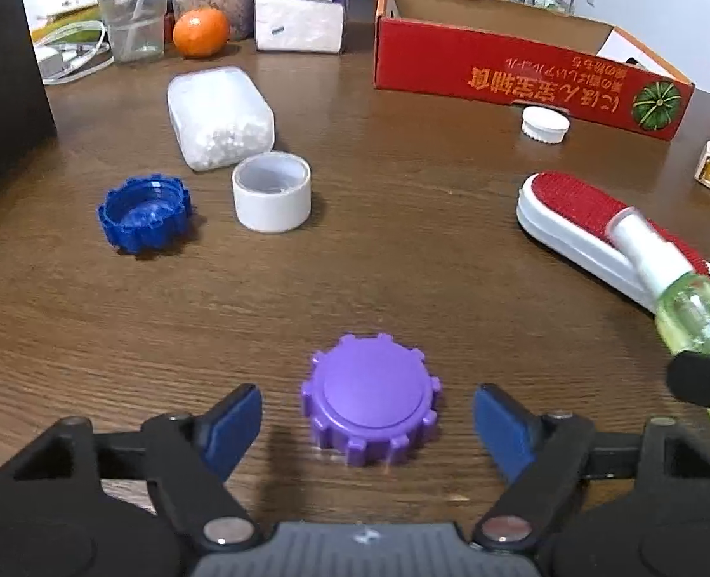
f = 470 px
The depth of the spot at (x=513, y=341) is 21.6 cm.
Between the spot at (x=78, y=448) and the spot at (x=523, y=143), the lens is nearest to the spot at (x=78, y=448).
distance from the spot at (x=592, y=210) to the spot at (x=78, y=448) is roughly 26.7 cm
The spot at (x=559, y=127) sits 35.3 cm from the camera.
